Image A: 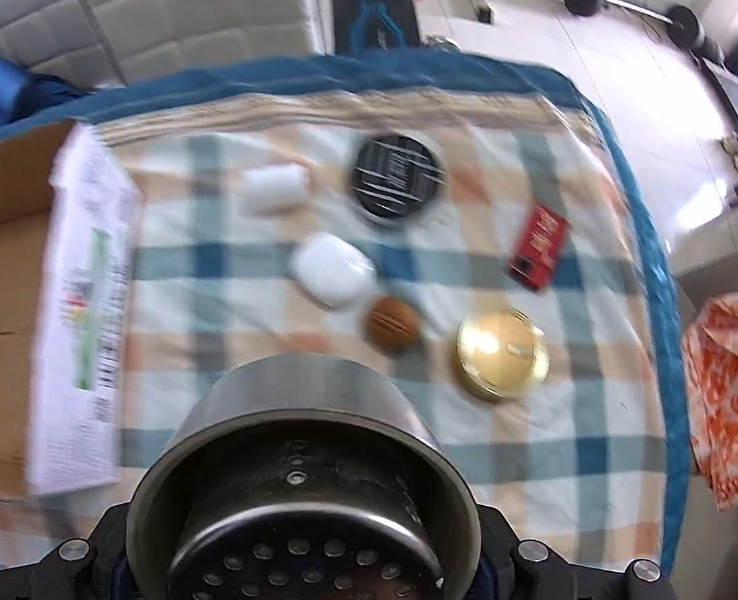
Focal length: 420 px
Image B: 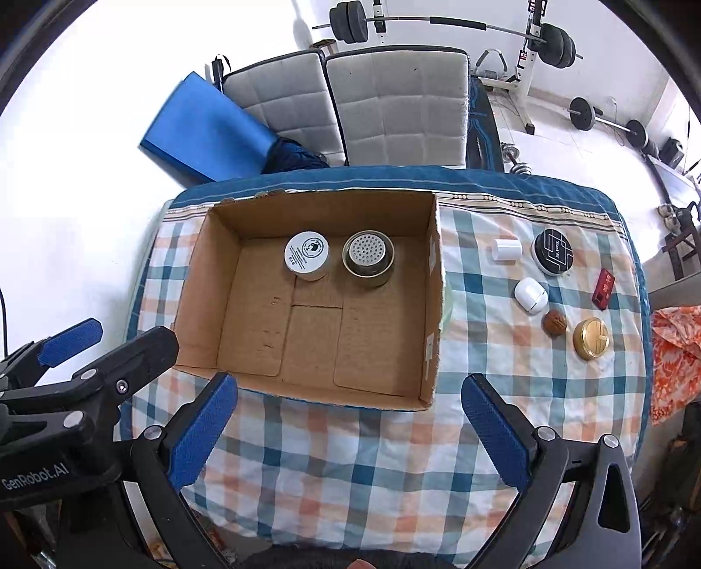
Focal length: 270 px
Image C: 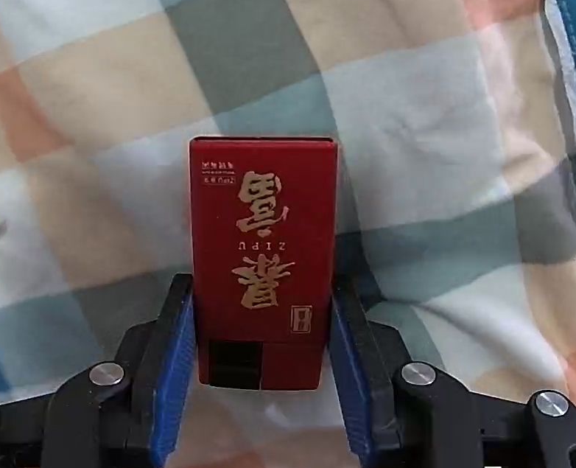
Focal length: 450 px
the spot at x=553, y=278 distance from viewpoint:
5.0 inches
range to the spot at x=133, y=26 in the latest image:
4.1 inches
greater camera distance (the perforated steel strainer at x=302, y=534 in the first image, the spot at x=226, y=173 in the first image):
The spot at x=226, y=173 in the first image
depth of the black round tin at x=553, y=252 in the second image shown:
13.2 inches
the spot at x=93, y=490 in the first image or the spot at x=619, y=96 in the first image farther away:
The spot at x=619, y=96 in the first image
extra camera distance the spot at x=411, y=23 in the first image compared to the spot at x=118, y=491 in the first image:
38.0 inches
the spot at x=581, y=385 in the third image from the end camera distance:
11.9 inches
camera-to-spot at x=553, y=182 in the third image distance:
4.6 inches
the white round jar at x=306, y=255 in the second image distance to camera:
15.5 inches
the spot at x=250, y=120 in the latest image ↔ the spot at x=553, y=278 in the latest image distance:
4.2 inches
